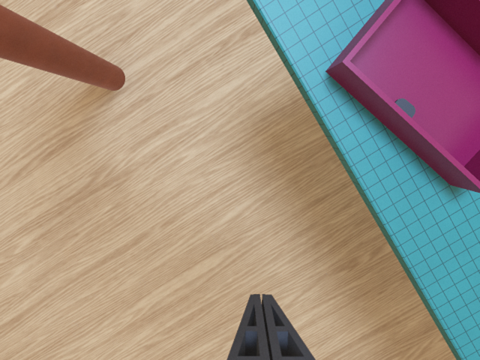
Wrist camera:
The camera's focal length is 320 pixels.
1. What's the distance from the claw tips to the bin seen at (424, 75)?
The fingertips are 35.2 cm from the bin.
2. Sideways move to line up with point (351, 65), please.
Estimate: 10.0 cm right.
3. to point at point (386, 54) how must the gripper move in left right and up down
Needs 15.7 cm right and 14.4 cm up to point at point (386, 54).
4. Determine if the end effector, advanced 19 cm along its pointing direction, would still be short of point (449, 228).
yes
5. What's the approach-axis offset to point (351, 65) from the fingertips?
Around 20.6 cm forward.
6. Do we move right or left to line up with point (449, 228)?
It's right for point (449, 228).
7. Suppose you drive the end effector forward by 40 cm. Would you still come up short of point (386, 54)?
no
